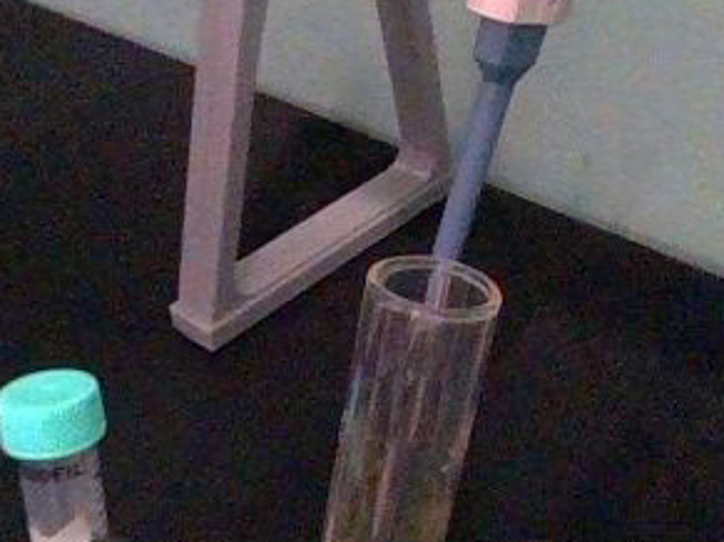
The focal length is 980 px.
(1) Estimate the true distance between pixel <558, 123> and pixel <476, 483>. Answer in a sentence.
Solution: That's roughly 18.7 centimetres.
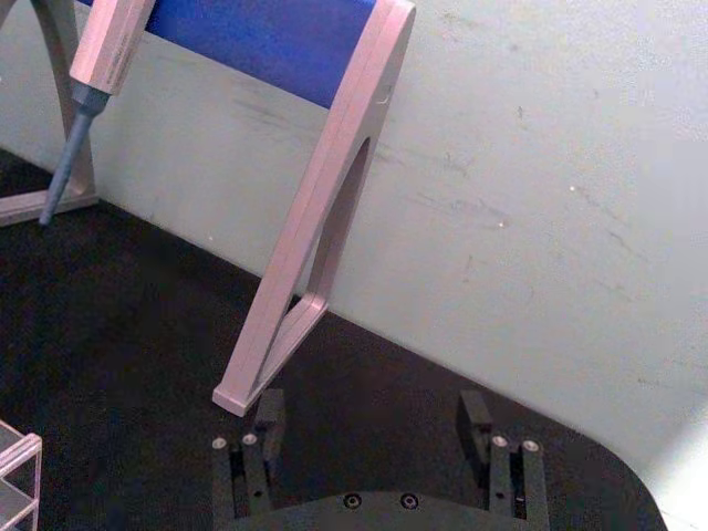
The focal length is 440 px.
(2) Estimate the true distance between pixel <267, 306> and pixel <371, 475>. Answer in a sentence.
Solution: That's roughly 13.4 centimetres.
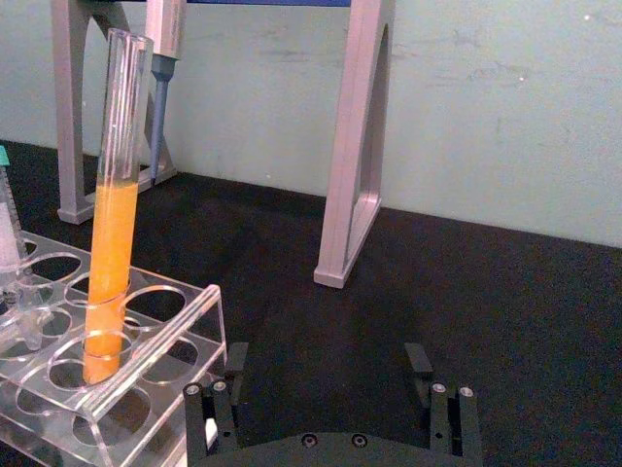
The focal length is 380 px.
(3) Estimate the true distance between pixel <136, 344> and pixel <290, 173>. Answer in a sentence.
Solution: That's roughly 35.0 centimetres.
